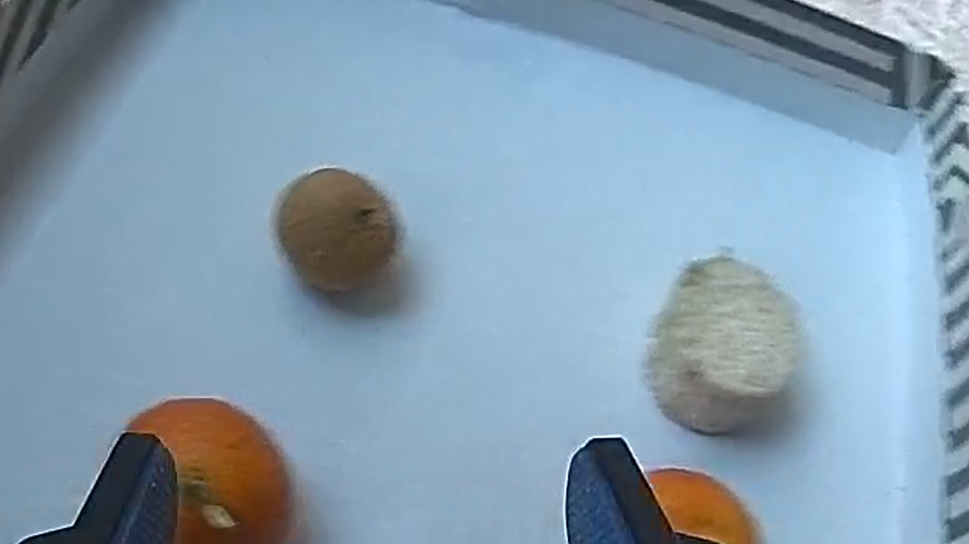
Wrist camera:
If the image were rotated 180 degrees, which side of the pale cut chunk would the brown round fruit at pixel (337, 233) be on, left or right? Right
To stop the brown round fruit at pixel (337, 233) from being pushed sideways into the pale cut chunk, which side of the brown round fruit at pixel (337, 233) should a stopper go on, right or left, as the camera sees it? Right
